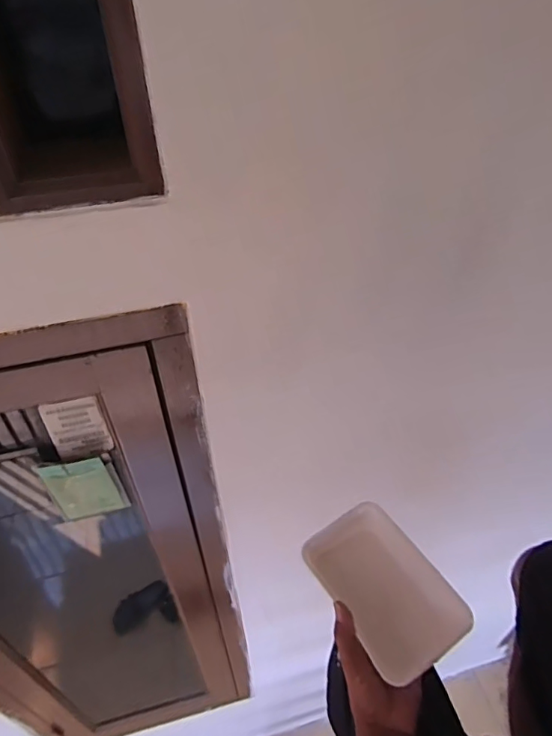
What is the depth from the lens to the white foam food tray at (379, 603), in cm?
54.2
